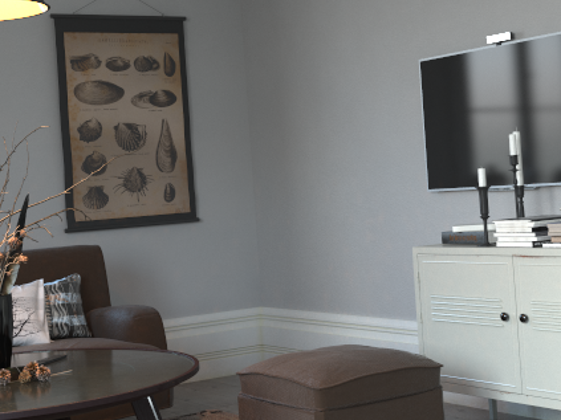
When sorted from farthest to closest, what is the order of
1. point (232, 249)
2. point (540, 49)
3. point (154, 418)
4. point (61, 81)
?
point (232, 249) > point (61, 81) > point (540, 49) > point (154, 418)

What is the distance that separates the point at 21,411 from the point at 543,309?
6.28 feet

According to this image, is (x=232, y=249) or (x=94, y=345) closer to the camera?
(x=94, y=345)

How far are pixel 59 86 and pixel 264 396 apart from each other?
2612 mm

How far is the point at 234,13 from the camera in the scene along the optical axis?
670 cm

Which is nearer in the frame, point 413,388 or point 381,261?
point 413,388

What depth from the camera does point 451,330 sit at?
180 inches

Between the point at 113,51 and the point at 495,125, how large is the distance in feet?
7.36

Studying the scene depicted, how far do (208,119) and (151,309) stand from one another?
172 cm

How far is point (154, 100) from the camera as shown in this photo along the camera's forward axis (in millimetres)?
6370

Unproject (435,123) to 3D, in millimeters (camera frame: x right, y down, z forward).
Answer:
(701, -390, 5311)

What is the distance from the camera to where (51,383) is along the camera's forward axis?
360cm

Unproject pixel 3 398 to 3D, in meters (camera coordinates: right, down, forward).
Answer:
(-0.80, 0.54, 3.39)

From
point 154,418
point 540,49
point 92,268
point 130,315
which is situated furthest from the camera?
point 92,268

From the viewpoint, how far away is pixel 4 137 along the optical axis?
5952mm

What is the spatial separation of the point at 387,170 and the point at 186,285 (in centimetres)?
145

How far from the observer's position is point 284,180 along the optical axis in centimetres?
646

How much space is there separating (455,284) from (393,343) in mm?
1196

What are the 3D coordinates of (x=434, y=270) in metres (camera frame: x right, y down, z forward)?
(0.61, 0.24, 4.65)

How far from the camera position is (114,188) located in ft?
20.5

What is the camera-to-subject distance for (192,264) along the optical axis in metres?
6.52

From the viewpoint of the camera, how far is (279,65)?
643 cm
